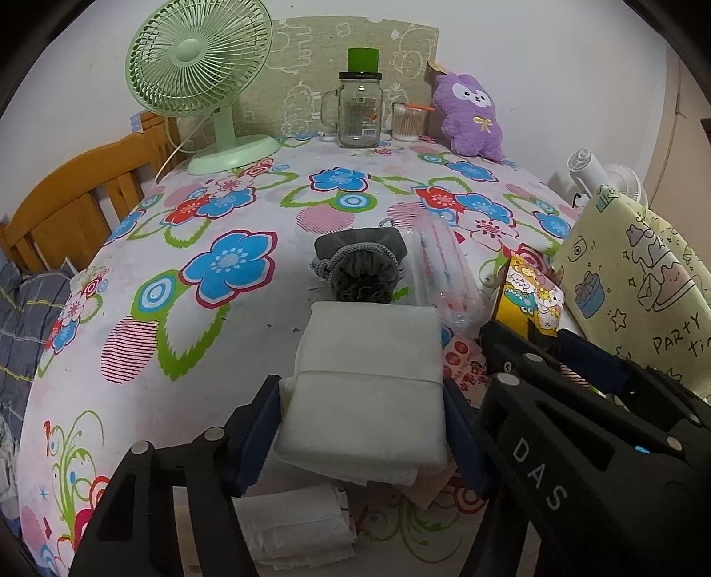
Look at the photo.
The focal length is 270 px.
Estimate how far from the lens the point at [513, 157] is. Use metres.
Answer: approximately 0.573 metres
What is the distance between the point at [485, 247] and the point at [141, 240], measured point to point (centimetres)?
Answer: approximately 35.1 centimetres
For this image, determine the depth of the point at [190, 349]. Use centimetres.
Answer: approximately 14.4 centimetres
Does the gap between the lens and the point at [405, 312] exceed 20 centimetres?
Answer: no
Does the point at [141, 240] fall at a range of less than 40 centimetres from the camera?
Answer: yes
